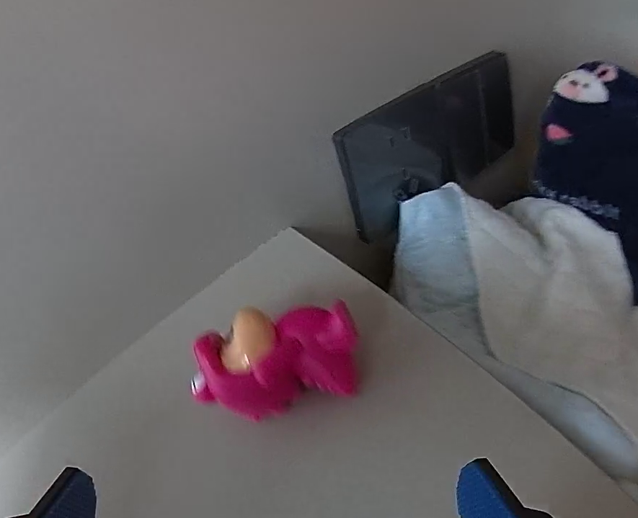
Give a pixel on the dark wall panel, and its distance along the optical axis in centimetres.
(424, 147), 28.5 cm
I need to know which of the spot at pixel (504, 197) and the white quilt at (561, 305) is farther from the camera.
It would be the spot at pixel (504, 197).
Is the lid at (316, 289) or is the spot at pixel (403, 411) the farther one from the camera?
I can't find the lid in this picture.
